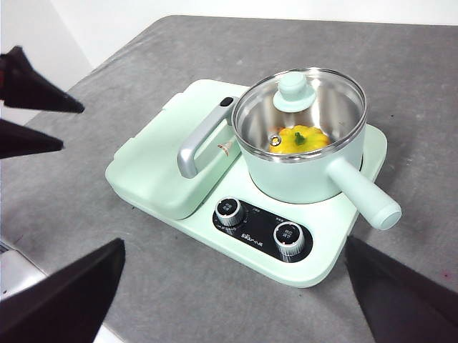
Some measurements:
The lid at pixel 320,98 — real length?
Around 15.5 cm long.
